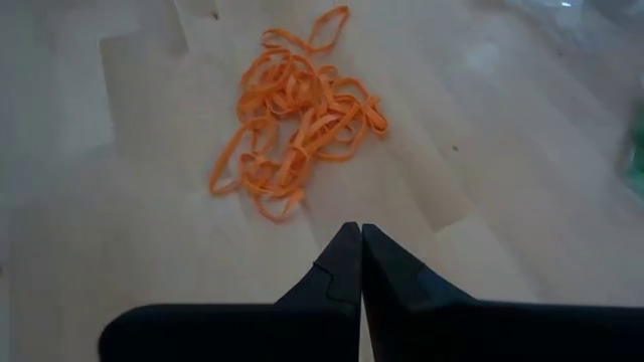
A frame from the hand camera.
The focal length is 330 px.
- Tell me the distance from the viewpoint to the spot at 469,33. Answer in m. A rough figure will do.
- 0.35 m.
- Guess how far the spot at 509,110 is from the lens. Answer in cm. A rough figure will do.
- 31 cm.
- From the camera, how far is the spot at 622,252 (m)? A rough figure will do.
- 0.25 m.
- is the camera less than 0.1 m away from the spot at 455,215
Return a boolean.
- False
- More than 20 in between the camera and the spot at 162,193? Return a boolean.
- False
